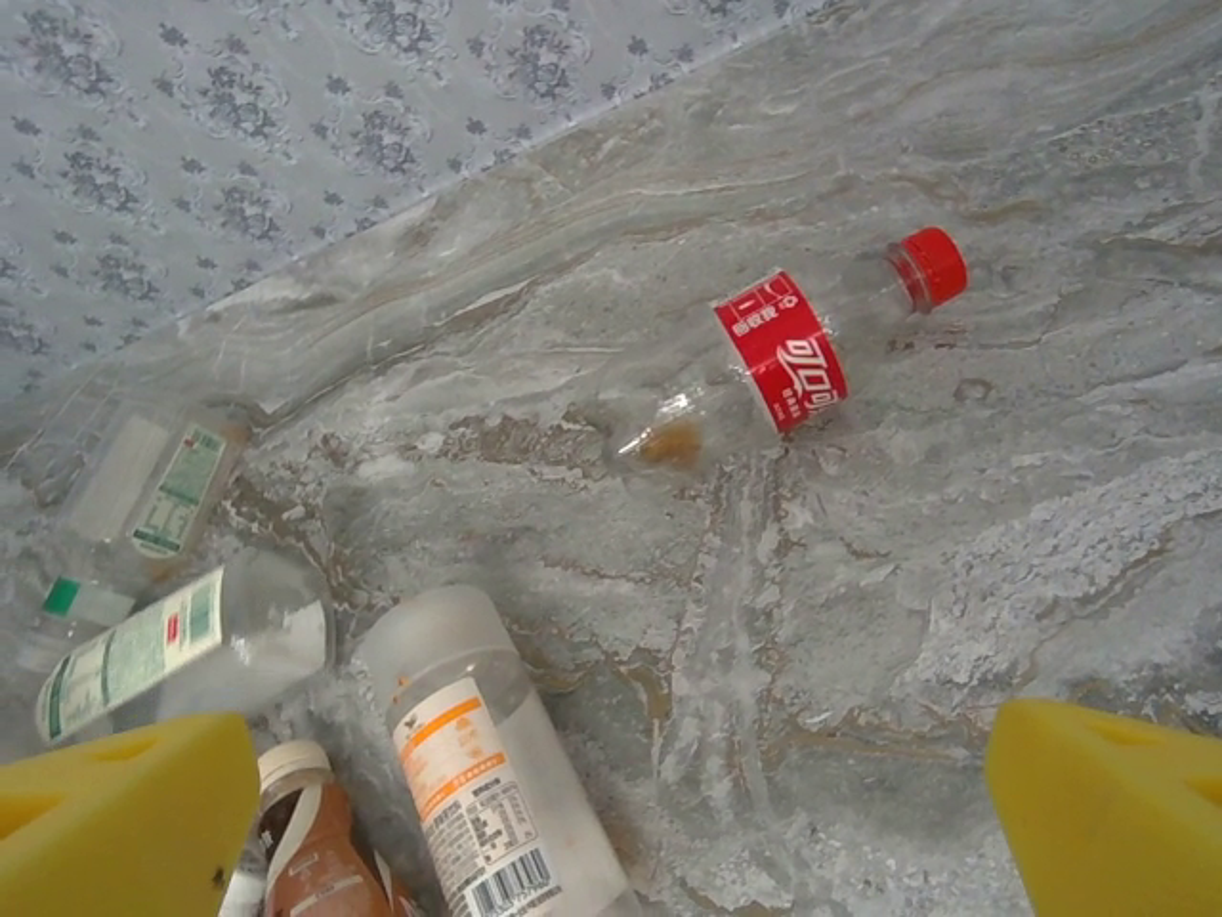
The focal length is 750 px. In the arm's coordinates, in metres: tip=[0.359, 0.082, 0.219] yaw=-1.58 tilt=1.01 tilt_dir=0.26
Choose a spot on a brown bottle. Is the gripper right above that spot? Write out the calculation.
Brown bottle: pixel (325, 870)
Going straight down, the gripper lands at: (854, 825)
Error right in the image ≈ -0.187 m
Error up in the image ≈ -0.011 m
Image right, in the arm's axes = (cos(yaw), sin(yaw)) = (cos(-1.58), sin(-1.58)) = (-0.009, -1.000)
Image up, in the arm's axes = (-sin(yaw), cos(yaw)) = (1.000, -0.009)
Move = error right × image right + error up × image up = -0.187 × (-0.009, -1.000) + (-0.011) × (1.000, -0.009) = (-0.009, 0.187) m
New position = tip + move = (0.359, 0.082) + (-0.009, 0.187) = (0.350, 0.269) m
Distance to move = √((-0.009)² + 0.187²) = 0.187 m
Lined up (within 0.02 m)? 0.187 ≥ 0.02, so no
